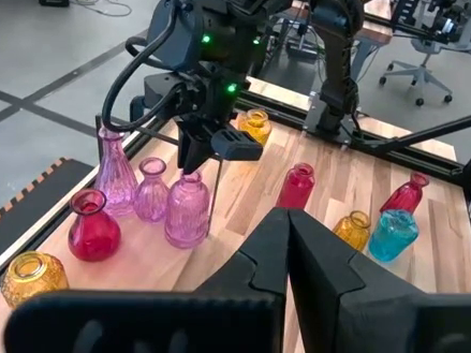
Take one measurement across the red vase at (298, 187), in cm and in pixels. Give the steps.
Physical size ≈ 4.7 cm
Opposite edges: (284, 182), (311, 192)
Apparent size = √((311 − 284)² + (192 − 182)²) = 29 px
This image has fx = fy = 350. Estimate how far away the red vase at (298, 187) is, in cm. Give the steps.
Distance from the camera = focal length × physical size ÷ apparent size = 350 × 4.7 ÷ 29 = 56.7 cm
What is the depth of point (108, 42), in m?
2.796
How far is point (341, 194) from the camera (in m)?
0.753
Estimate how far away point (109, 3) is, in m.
3.350
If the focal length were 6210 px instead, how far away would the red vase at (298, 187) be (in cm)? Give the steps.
Distance from the camera = focal length × physical size ÷ apparent size = 6210 × 4.7 ÷ 29 = 1006.4 cm
